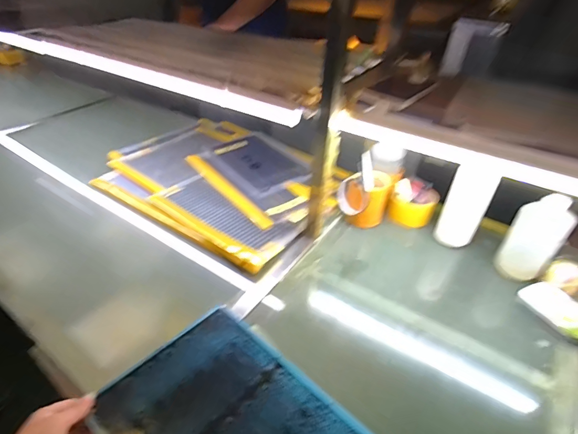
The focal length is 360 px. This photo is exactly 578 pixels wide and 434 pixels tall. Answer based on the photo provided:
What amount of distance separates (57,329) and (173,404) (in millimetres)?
289

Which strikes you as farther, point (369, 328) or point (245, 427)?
point (369, 328)

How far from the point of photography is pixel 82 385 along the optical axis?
0.538 meters

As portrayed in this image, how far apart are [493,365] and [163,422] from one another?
495mm

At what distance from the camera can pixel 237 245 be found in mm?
756

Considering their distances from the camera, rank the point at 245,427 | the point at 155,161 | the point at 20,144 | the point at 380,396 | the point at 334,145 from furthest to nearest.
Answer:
1. the point at 20,144
2. the point at 155,161
3. the point at 334,145
4. the point at 380,396
5. the point at 245,427

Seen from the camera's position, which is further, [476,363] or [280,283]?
[280,283]

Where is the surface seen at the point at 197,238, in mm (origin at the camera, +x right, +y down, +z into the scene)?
(-198, 45, 764)

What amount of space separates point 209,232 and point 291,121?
30.0cm

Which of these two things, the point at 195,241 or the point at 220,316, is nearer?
the point at 220,316

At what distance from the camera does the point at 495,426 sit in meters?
0.528

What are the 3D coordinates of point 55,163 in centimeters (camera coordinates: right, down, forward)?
(-83.3, -19.3, 122.2)

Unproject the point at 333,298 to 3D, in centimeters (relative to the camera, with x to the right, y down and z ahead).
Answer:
(7.9, 14.9, 67.8)

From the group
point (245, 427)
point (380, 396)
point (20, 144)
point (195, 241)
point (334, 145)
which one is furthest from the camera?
point (20, 144)

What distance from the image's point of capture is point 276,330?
2.055 ft

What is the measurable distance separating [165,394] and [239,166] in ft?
2.156

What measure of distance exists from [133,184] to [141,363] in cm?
51.6

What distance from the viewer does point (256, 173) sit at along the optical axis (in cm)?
102.0

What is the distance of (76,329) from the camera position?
2.043 feet

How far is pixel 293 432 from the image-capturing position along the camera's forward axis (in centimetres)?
49.1

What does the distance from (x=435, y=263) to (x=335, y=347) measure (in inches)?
14.41

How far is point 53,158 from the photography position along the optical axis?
1216 mm

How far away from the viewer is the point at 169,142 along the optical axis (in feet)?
3.638
